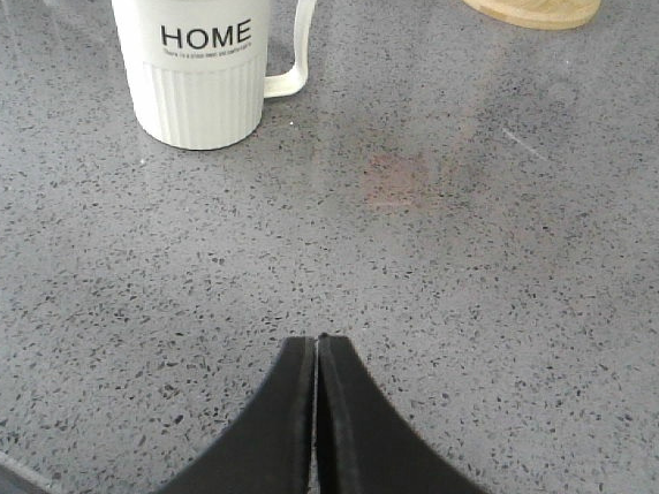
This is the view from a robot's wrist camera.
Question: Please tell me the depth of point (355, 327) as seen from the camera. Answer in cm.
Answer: 26.5cm

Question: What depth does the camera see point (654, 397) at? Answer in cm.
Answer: 26.2cm

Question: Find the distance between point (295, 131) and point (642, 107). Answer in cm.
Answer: 25.6cm

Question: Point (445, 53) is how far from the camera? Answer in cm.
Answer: 42.9cm

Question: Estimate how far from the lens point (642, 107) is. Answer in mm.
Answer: 415mm

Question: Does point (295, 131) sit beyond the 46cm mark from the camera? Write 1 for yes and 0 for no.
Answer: 0

